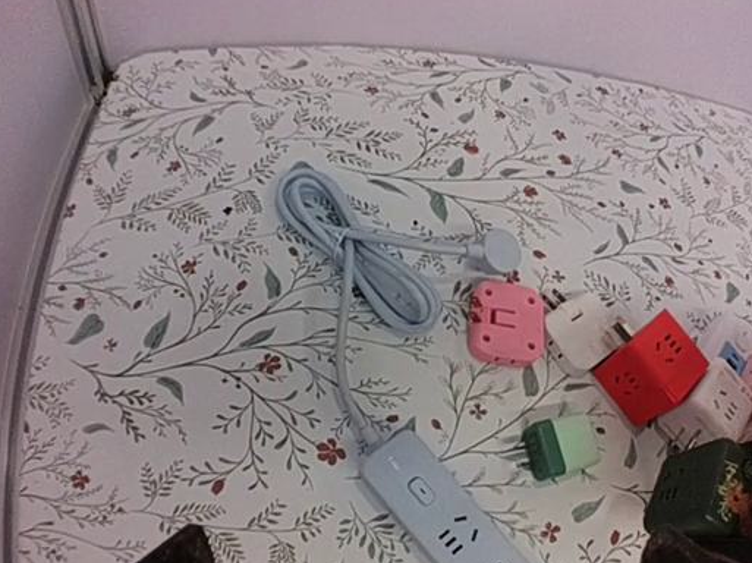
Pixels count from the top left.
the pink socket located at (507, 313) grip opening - 5.9cm
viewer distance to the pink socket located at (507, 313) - 38.3cm
